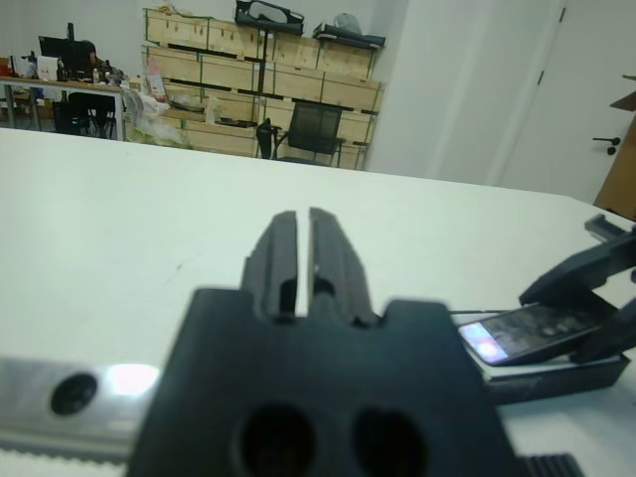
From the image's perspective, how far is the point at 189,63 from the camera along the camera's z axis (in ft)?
7.924

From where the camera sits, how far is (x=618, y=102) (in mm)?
1748

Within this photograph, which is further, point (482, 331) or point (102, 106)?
point (102, 106)

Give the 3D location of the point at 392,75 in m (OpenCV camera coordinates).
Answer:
(0.725, -1.310, 2.324)

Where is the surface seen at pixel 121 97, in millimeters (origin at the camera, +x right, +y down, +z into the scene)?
(-1404, -1117, 2292)

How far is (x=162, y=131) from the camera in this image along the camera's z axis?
2.318 m

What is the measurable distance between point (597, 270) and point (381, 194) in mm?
365

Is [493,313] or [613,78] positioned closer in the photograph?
[493,313]

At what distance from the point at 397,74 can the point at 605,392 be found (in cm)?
264.1

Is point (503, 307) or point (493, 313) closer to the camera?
point (493, 313)

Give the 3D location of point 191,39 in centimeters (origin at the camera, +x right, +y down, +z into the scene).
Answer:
(-88.7, -163.1, 237.0)

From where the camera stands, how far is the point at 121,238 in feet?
0.842

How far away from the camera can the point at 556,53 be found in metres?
2.189

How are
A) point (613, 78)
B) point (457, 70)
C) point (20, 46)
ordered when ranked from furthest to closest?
point (20, 46) > point (457, 70) > point (613, 78)

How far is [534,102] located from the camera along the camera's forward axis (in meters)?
2.366

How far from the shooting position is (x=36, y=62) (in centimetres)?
256.4

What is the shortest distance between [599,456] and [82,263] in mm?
325

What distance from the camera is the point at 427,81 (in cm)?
234.8

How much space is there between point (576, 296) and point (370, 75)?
290.5 centimetres

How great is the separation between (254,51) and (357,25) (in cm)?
97.7

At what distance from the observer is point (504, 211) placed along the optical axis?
534 mm

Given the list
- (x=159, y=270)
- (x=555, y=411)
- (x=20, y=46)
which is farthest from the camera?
(x=20, y=46)

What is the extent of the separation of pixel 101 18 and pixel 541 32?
3.848m
